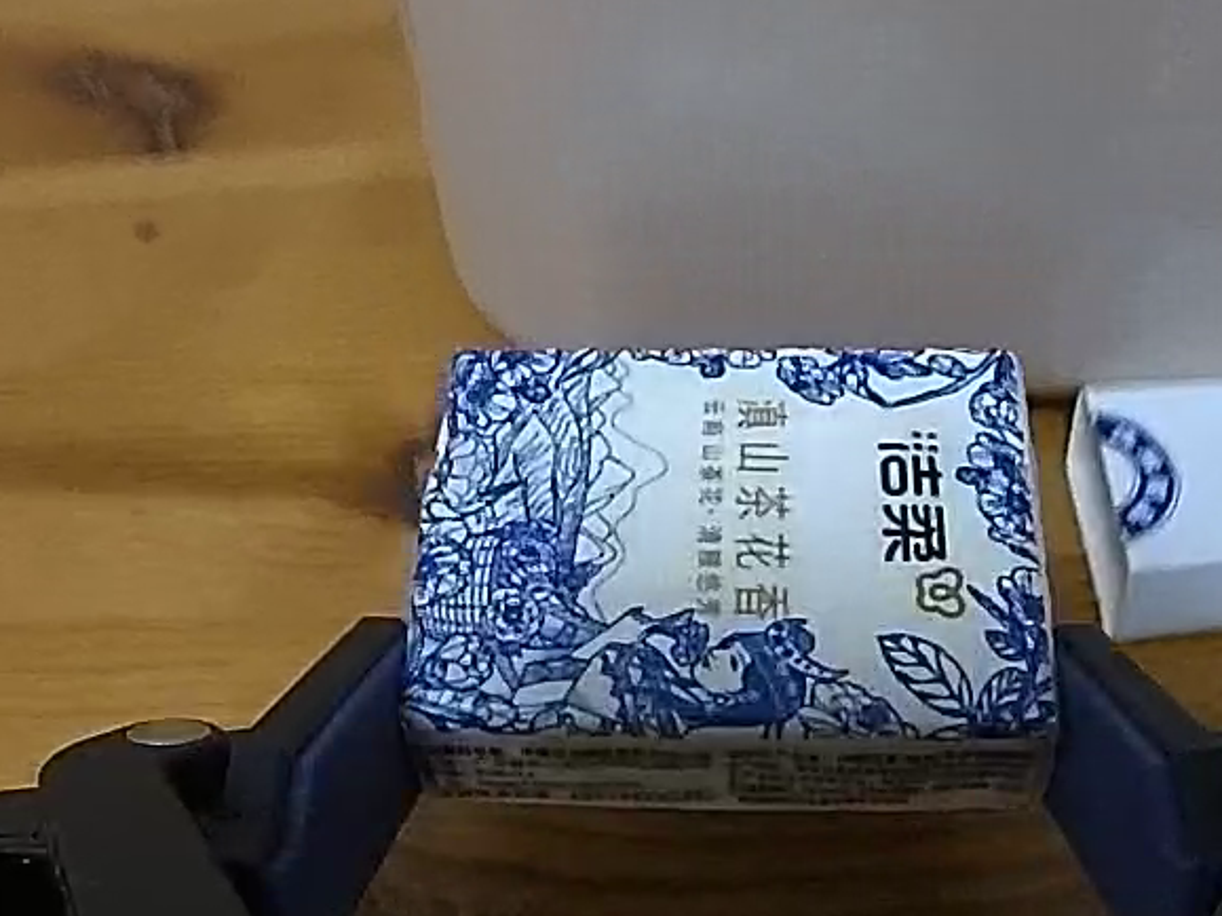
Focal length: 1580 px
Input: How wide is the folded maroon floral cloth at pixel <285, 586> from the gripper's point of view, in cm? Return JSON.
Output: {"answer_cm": null}
Input: Let's figure out how wide the blue-and-white tissue pack at pixel <731, 558> is. Report lengths in cm. Return JSON.
Output: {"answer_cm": 5.9}
